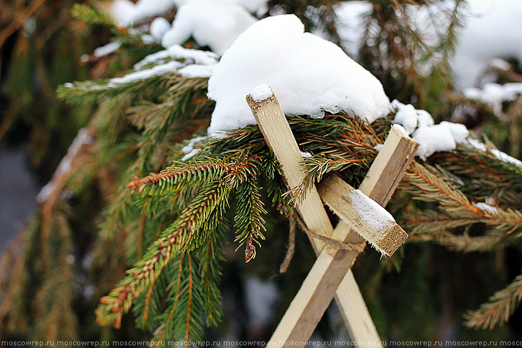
quick q: the spruce branch @ [160, 253] under 70 centimetres from the cam? Yes or no?
Yes

Does the point at [497, 165] lie farther from the camera than the wooden stake @ [325, 260]? Yes or no?
Yes

Camera distance of the point at [274, 184]? Tell me briefly.
42.4 centimetres from the camera.

How far back from the lens is the snow pile @ [291, 76]? Tell me briefly.
About 43.8 centimetres.

How far is the spruce branch @ [160, 253] from the snow pile @ [291, 76]? Tell me briefly.
Just about 22.6 centimetres.

Tell which is farther away: the point at [136, 284] or the point at [376, 228]. Tell me briefly.
The point at [376, 228] is the farther one.

How far are the point at [497, 165] and the wooden stake @ [325, 260] from each other? Tell me briefly.
Approximately 24.7 centimetres.

